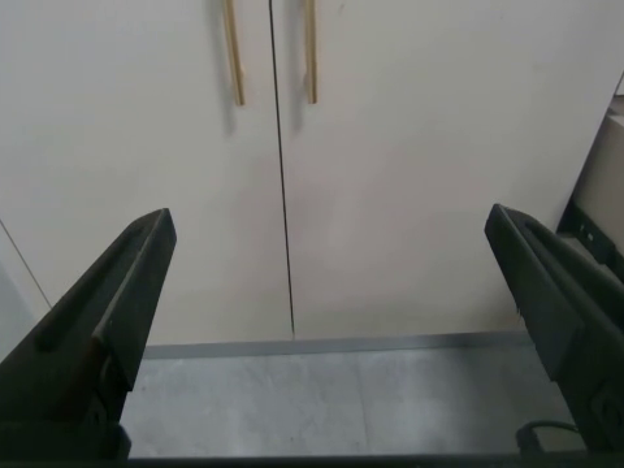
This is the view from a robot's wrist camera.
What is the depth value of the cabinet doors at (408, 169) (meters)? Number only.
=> 0.555
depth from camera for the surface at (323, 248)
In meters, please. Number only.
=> 0.631
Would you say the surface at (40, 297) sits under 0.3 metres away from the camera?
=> No.
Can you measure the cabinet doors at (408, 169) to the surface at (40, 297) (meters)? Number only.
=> 0.597
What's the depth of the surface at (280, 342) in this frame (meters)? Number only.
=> 0.826
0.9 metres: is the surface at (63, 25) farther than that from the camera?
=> No.
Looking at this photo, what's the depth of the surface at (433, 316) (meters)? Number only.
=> 0.736
